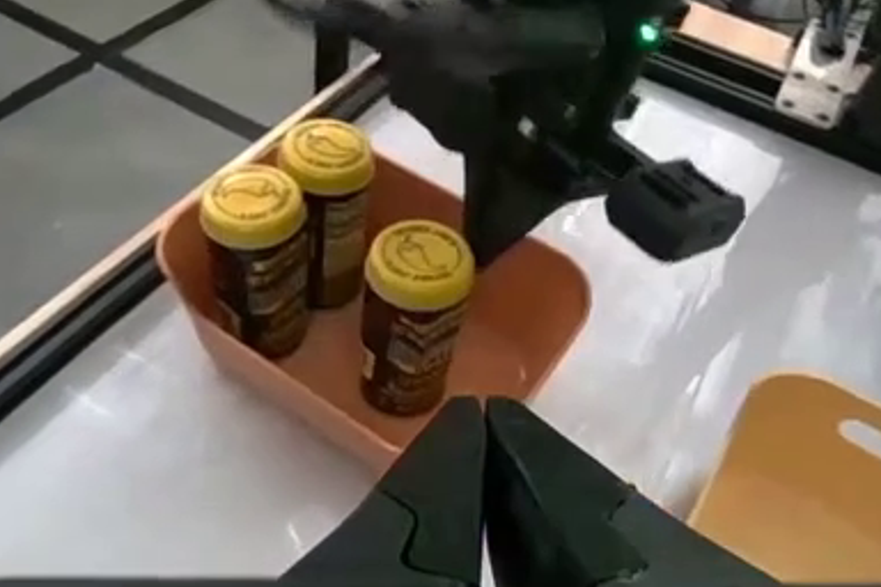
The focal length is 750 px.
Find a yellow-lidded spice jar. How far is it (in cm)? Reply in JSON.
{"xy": [418, 264], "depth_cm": 33.9}
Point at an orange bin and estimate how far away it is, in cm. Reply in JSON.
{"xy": [845, 501], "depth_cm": 38.9}
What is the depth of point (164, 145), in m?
1.824
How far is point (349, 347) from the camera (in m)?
0.438
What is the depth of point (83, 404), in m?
0.400
